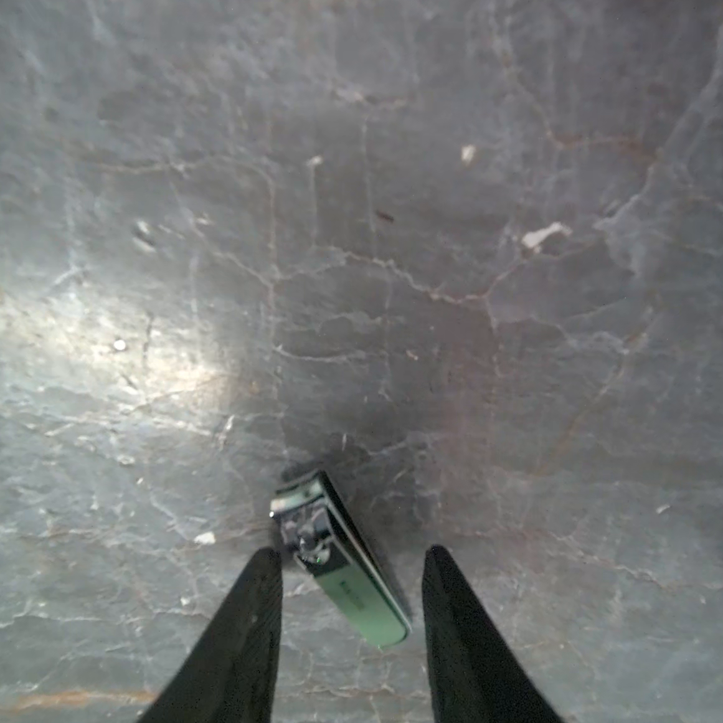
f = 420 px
The clipper is approximately 0.5 inches in width.
The camera sees the clipper at a depth of 3.7 inches.
